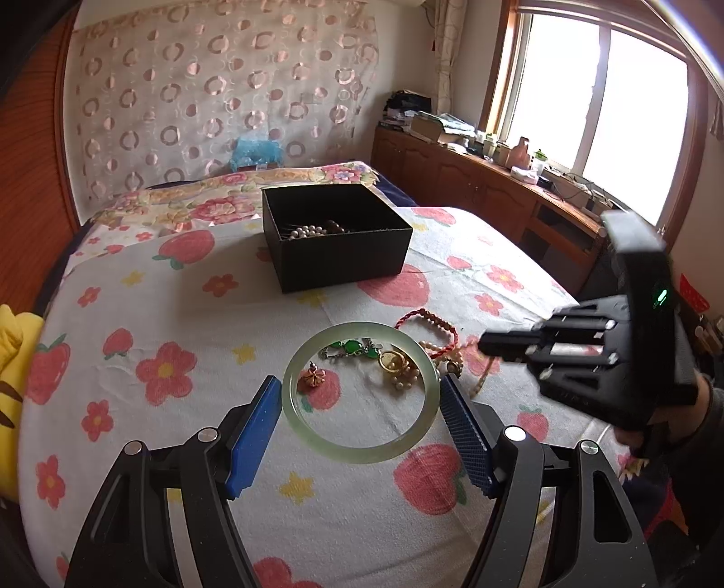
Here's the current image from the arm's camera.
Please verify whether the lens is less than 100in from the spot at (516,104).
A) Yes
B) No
A) Yes
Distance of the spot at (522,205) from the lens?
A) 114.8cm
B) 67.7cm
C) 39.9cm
A) 114.8cm
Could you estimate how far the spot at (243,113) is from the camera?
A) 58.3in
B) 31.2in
A) 58.3in
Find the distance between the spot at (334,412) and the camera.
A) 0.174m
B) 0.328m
A) 0.174m
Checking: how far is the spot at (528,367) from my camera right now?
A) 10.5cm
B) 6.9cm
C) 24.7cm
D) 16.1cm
D) 16.1cm
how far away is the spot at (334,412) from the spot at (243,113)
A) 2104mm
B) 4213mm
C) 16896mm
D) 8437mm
A) 2104mm
